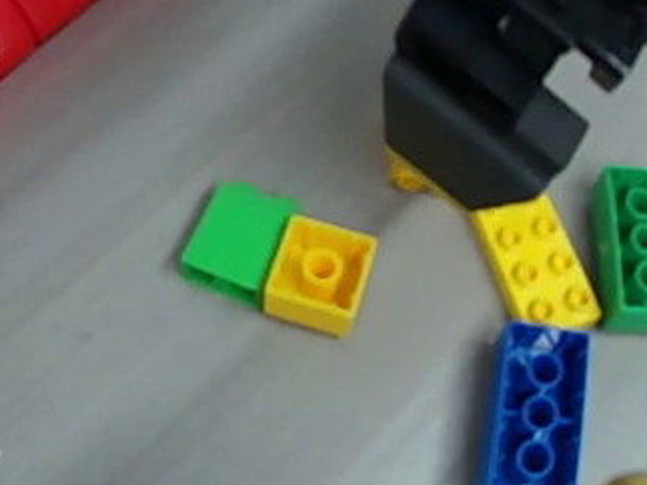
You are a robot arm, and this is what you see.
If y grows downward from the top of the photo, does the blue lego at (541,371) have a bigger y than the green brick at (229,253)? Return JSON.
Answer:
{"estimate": "yes"}
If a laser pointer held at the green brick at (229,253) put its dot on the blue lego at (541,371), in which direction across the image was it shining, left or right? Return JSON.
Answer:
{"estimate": "right"}
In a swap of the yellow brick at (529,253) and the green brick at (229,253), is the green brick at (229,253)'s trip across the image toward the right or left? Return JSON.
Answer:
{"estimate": "right"}
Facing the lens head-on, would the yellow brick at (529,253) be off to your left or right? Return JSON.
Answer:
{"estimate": "left"}
